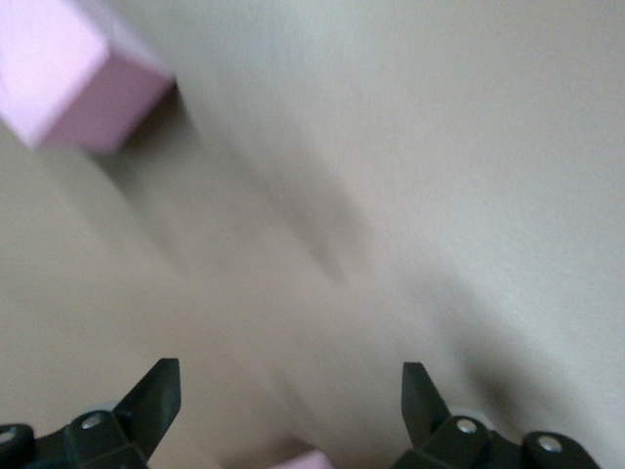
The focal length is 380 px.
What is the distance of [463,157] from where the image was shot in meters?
0.211

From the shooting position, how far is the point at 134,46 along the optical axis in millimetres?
197

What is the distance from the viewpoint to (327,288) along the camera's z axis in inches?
9.22

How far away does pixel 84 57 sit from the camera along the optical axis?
16.2 centimetres

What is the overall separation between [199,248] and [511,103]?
19.8cm

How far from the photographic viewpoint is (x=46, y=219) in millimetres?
243

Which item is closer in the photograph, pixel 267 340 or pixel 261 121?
pixel 261 121

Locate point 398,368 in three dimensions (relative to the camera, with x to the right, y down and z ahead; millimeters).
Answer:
(53, 83, 241)

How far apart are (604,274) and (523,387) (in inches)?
3.28

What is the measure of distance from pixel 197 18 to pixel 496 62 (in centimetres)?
16.5

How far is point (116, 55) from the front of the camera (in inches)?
6.53

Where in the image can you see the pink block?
(73,84)

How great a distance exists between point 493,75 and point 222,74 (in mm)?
150

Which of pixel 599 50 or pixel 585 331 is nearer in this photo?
pixel 599 50

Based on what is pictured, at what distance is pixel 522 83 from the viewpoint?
20.1cm

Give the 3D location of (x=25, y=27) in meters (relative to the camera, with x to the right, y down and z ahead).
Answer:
(-0.124, -0.090, 0.162)

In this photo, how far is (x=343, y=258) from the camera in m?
0.229
